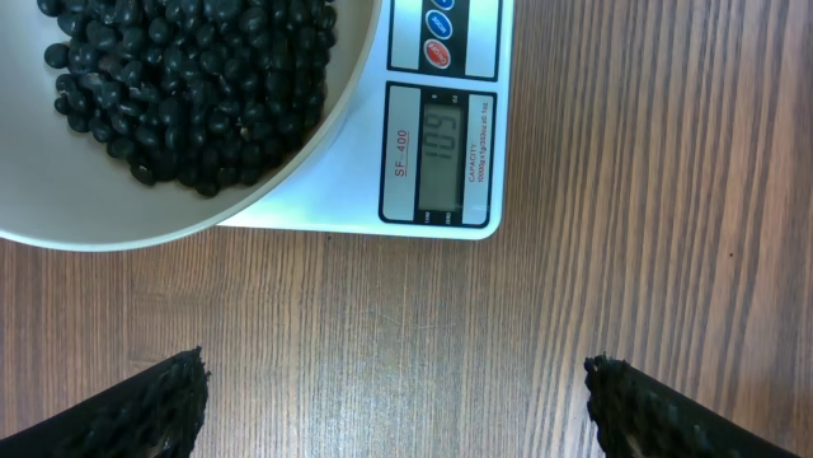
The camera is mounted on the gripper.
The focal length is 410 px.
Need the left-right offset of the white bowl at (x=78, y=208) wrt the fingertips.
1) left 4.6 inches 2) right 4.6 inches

1

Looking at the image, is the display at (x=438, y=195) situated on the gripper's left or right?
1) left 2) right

2

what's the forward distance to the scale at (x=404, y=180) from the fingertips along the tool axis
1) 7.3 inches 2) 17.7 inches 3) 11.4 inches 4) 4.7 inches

4

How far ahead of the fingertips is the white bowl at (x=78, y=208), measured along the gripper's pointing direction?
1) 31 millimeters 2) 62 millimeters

2

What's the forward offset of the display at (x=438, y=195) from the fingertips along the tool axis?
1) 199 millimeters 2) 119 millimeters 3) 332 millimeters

2

